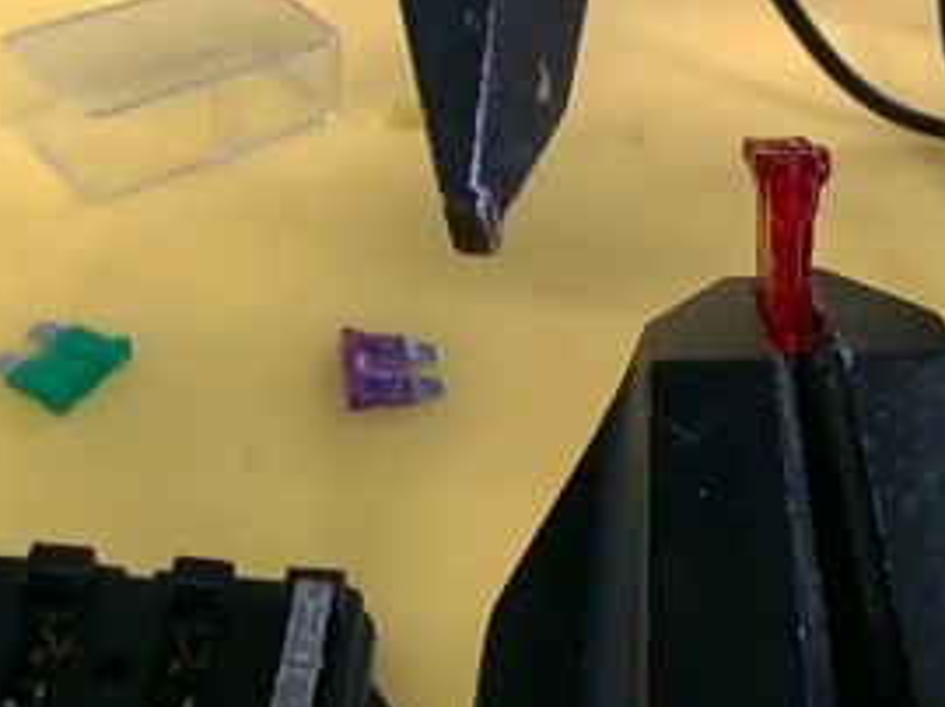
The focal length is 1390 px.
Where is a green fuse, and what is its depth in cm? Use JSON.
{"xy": [68, 365], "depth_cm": 23.9}
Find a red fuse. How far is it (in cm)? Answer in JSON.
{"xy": [778, 239], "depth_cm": 9.0}
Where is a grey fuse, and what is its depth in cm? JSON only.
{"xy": [302, 659], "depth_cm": 16.9}
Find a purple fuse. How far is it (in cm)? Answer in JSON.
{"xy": [386, 372], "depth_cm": 25.1}
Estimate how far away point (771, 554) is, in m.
0.064
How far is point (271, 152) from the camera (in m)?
0.304
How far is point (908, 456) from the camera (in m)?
0.069
